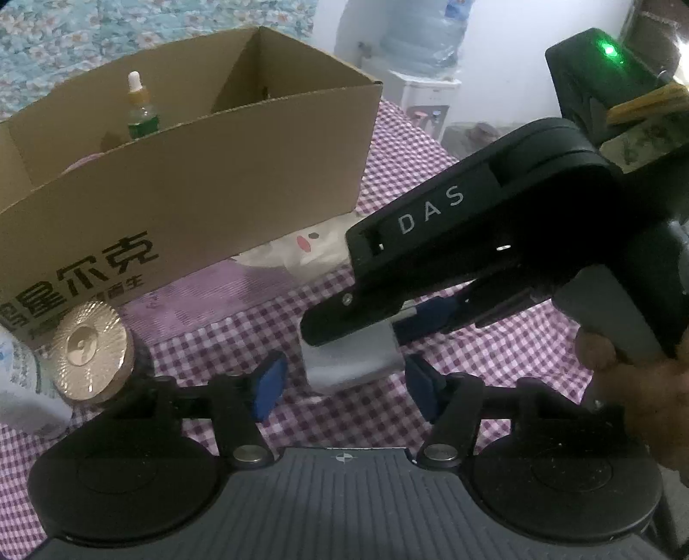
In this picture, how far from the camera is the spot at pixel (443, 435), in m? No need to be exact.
approximately 0.07 m
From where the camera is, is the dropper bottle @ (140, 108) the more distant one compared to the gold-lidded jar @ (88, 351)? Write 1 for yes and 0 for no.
1
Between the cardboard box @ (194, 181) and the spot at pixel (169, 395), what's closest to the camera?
the spot at pixel (169, 395)
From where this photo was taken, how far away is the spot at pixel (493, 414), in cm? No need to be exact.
approximately 9 cm
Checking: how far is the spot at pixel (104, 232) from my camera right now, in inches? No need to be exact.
approximately 5 in
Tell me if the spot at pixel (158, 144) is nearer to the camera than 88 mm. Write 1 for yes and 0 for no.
0
